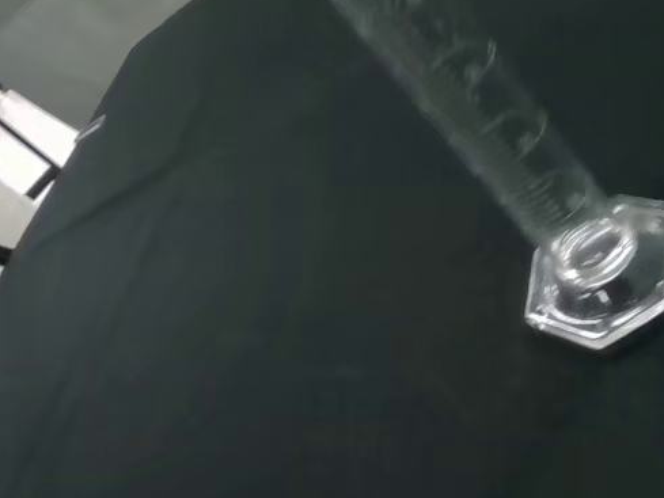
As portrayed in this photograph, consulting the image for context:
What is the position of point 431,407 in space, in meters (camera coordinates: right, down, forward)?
(0.037, 0.060, 0.314)

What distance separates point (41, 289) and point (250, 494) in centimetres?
39.6

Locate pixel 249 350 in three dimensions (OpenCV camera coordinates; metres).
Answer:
(-0.042, 0.052, 0.420)

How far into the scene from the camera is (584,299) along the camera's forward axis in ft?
0.97

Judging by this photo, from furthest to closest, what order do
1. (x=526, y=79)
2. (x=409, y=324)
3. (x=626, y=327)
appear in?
(x=526, y=79) → (x=409, y=324) → (x=626, y=327)

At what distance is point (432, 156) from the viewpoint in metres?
0.42

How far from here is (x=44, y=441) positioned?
50.6 centimetres

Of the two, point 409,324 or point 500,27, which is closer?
point 409,324

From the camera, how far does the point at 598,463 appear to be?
10.08 inches

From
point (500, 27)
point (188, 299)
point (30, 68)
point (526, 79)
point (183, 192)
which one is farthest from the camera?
point (30, 68)

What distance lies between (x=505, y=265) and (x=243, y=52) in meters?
0.44

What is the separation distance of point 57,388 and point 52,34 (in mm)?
1900

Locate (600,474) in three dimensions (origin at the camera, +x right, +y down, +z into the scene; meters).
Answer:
(0.080, 0.068, 0.253)

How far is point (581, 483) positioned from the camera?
0.26 metres

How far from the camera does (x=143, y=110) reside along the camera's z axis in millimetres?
812

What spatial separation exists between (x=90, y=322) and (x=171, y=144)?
0.19m

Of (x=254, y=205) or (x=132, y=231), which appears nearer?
(x=254, y=205)

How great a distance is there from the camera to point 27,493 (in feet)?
1.57

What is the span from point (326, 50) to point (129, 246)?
0.668ft

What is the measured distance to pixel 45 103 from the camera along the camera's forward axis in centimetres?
249.7

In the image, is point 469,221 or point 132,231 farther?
point 132,231

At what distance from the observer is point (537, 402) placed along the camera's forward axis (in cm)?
28.4

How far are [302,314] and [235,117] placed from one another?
0.27 meters
